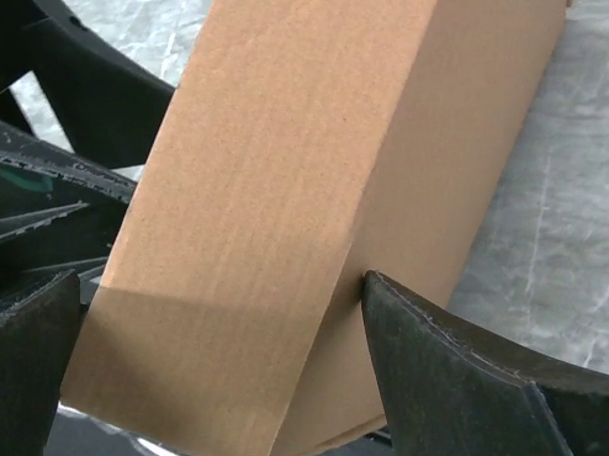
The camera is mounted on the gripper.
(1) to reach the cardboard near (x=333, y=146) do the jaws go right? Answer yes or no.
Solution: Yes
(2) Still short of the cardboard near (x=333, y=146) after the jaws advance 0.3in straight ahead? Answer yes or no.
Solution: Yes
